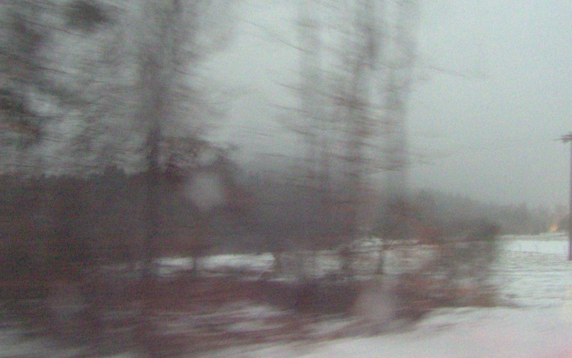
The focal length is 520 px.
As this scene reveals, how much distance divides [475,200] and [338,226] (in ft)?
14.4

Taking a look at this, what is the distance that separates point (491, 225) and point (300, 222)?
18.5ft

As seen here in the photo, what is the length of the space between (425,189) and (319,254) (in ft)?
12.1

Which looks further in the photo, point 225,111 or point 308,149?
point 225,111

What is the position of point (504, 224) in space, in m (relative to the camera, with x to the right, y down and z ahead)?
(6.12, 1.26, 15.23)

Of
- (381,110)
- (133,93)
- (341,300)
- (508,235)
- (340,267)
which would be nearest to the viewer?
(133,93)

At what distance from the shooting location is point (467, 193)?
1450cm

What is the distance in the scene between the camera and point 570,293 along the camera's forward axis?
1909 cm

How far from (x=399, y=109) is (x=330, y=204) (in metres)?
3.25

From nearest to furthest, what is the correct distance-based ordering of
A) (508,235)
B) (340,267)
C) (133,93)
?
(133,93) → (340,267) → (508,235)

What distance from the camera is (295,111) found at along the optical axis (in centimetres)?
1539

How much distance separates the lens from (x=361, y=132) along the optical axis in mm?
12307

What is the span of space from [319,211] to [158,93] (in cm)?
714

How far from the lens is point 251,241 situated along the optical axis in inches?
563

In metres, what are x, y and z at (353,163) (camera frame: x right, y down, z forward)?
(1.59, -0.34, 12.66)

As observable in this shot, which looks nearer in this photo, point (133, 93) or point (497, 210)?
point (133, 93)

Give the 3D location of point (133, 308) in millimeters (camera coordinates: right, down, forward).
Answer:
(-3001, 2440, 9858)

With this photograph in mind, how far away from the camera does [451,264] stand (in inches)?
597

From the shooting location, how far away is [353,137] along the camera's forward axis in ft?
41.6

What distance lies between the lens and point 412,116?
36.6ft

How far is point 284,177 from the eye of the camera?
12.4 m

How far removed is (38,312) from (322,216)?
634 cm

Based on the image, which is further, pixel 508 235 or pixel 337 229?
pixel 508 235
